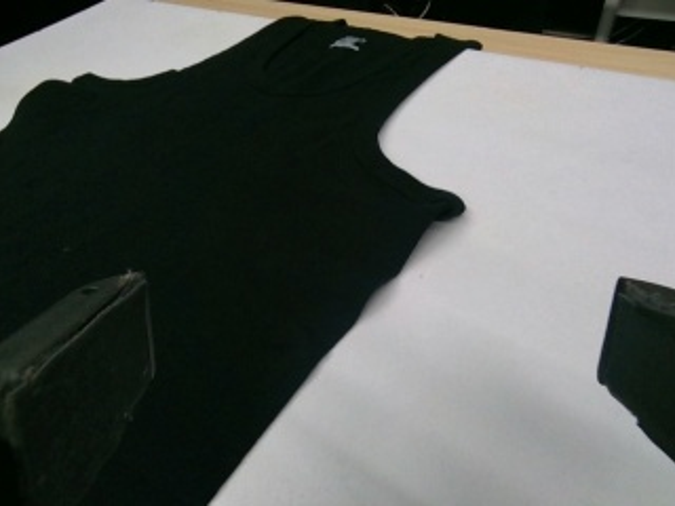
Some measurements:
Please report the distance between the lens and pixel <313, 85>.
14.7 inches
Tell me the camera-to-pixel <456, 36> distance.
18.1 inches
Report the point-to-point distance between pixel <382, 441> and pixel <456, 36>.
16.5 inches
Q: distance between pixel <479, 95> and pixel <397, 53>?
3.8 inches
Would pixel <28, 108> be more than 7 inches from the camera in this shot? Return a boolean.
true
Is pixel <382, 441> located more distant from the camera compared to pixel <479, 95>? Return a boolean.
false
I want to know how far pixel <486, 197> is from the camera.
10.2 inches
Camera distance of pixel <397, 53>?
15.5 inches
